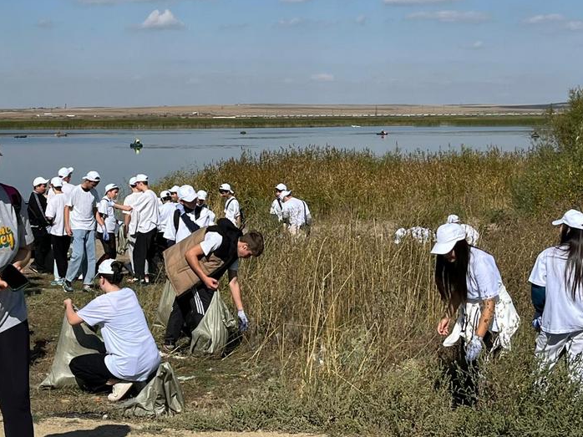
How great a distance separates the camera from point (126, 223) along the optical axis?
14.3 meters

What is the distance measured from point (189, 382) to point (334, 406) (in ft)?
7.47

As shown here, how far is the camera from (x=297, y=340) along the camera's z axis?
878 centimetres

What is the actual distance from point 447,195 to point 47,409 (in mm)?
14660

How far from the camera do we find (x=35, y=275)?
47.7 feet

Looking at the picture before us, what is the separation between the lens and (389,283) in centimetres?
906

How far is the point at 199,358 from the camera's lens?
354 inches

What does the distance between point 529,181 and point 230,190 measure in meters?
6.64

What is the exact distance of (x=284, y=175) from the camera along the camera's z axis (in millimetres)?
23612

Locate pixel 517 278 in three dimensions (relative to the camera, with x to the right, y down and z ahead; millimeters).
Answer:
(2482, 660, 9744)

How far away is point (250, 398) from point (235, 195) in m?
15.6

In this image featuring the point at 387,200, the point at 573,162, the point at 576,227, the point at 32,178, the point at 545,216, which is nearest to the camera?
the point at 576,227

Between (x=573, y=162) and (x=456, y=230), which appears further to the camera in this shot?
(x=573, y=162)

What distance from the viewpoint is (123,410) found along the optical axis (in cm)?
703

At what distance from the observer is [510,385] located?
19.6 ft

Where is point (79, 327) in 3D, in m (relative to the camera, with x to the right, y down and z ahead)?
(-1.95, 1.01, 8.19)

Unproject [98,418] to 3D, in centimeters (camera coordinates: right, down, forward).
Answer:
(-146, 151, 672)

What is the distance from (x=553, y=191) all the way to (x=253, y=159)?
35.1 feet

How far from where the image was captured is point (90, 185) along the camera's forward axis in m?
12.8

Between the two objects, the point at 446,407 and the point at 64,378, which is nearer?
the point at 446,407

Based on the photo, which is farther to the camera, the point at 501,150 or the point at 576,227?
the point at 501,150

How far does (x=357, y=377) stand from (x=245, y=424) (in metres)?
0.99

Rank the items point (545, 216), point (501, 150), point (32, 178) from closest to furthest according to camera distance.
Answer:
point (545, 216) → point (501, 150) → point (32, 178)
